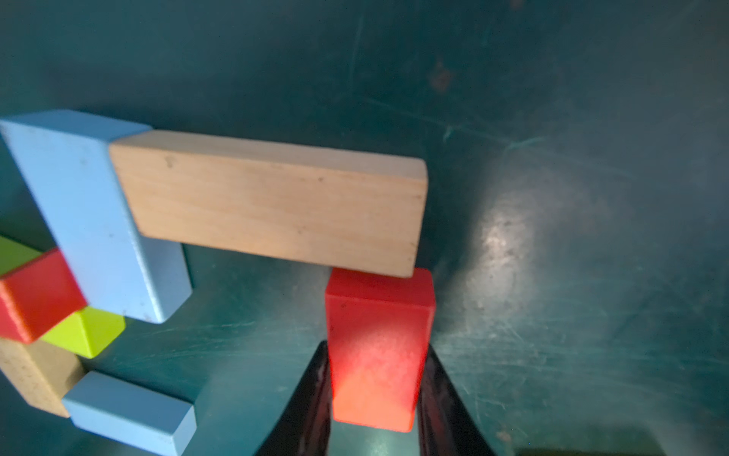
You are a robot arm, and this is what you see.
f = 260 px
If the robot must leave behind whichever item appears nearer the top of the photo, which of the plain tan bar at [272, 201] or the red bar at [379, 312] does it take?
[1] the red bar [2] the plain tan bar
[1] the red bar
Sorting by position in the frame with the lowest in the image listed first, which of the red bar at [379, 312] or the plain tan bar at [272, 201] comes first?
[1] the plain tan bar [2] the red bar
[2] the red bar
